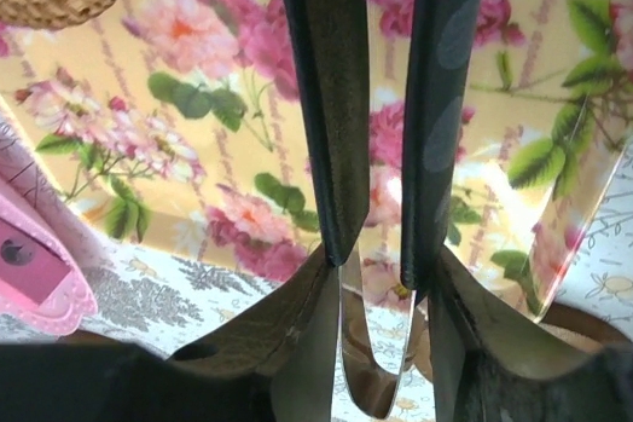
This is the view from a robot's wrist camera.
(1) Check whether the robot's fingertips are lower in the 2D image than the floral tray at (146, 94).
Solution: yes
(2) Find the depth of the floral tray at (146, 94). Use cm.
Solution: approximately 18.4 centimetres
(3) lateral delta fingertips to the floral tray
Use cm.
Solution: left by 8.4 centimetres
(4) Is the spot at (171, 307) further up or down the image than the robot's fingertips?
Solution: down
